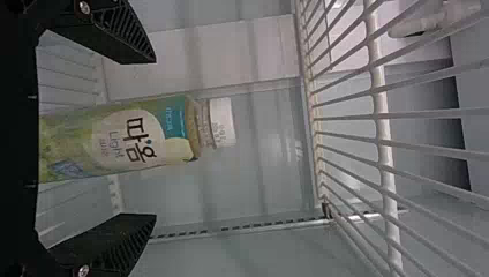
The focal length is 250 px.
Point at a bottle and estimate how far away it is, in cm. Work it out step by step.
Position in the image: (112, 139)
Edges: (129, 102), (139, 169)
Span in the image = √((139 − 129)² + (169 − 102)²) = 68 px
True span ≈ 5.1 cm
Distance = focal length × true span ÷ span in the image = 250 × 5.1 ÷ 68 = 18.8 cm
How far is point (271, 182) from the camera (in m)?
0.365
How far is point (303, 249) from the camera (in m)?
0.259
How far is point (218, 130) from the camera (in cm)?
18.8
